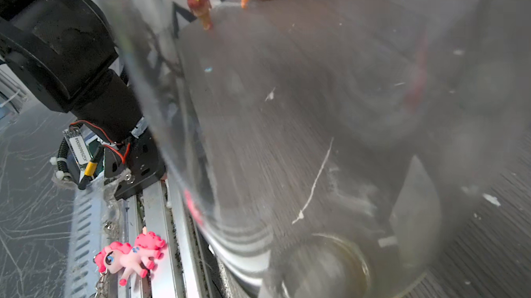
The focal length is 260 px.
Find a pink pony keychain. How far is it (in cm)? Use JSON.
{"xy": [135, 258], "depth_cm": 22.1}
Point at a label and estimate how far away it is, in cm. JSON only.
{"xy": [80, 151], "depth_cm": 31.1}
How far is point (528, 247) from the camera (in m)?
0.142
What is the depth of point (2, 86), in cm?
52.1
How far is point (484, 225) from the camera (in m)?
0.155
